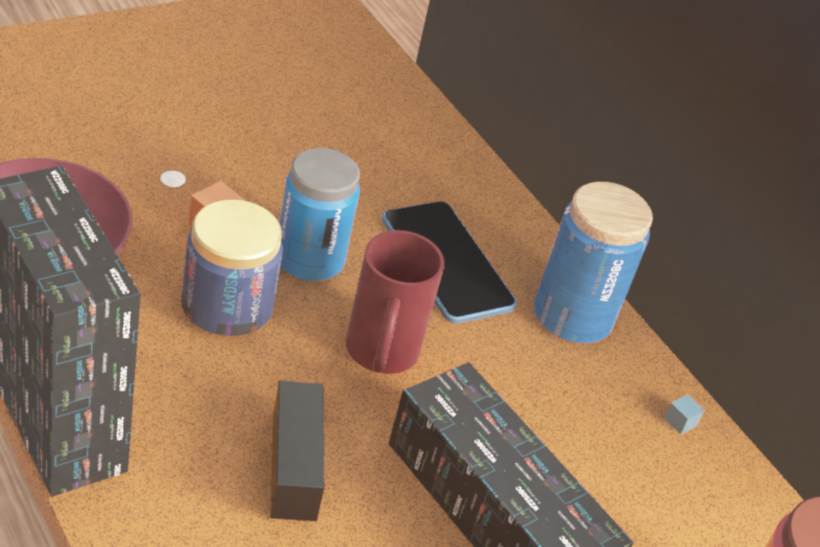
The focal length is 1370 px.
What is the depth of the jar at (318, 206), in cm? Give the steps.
Physical size ≈ 12.2 cm
Edge pixels: (304, 278), (330, 148)
Apparent size = √((330 - 304)² + (278 - 148)²) = 133 px
Distance = focal length × physical size / apparent size = 1370 × 12.2 / 133 = 125.7 cm
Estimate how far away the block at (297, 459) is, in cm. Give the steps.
Physical size ≈ 11.3 cm
Edge pixels: (296, 519), (300, 382)
Apparent size = √((300 - 296)² + (519 - 382)²) = 137 px
Distance = focal length × physical size / apparent size = 1370 × 11.3 / 137 = 113.0 cm
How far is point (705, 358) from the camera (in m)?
1.485
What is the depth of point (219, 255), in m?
1.135
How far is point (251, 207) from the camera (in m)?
1.183
